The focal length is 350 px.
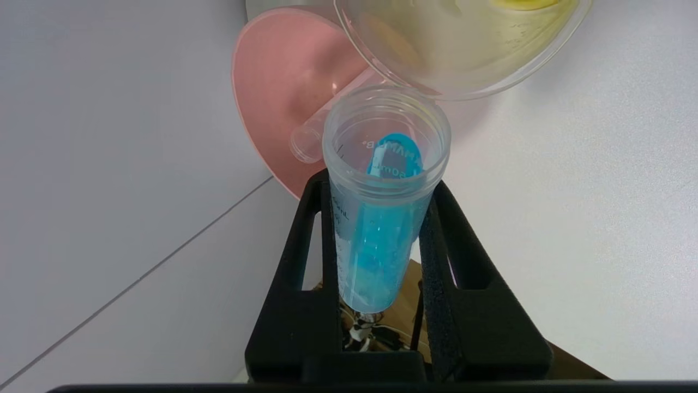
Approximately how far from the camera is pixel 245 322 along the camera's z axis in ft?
1.94

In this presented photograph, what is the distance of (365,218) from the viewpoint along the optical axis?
0.11m

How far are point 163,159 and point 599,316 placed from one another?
38.0 cm

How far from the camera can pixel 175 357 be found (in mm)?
453

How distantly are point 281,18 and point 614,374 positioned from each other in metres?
0.38

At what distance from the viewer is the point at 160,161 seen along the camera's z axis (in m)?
0.30

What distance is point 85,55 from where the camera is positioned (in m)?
0.22

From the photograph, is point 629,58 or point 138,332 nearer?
point 629,58

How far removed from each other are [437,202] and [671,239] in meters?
0.20

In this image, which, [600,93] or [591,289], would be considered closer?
[600,93]

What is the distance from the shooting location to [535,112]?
0.21m

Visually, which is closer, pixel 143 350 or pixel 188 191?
pixel 188 191

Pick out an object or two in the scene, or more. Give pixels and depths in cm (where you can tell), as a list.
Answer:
- beaker [464, 44]
- blue tube [382, 218]: 10.5 cm

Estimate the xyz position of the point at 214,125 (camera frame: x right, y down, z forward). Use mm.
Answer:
(-125, -65, 333)

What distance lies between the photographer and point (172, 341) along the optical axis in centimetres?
43.3

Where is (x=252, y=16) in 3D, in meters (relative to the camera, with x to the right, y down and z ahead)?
(-0.080, -0.153, 0.303)

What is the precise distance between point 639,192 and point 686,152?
0.107 feet

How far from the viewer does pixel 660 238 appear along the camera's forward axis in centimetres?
21.2
